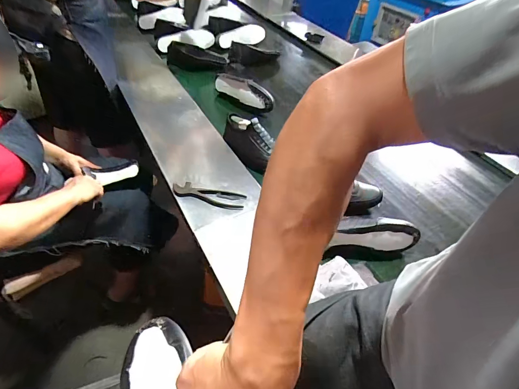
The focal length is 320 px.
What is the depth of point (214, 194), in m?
0.834
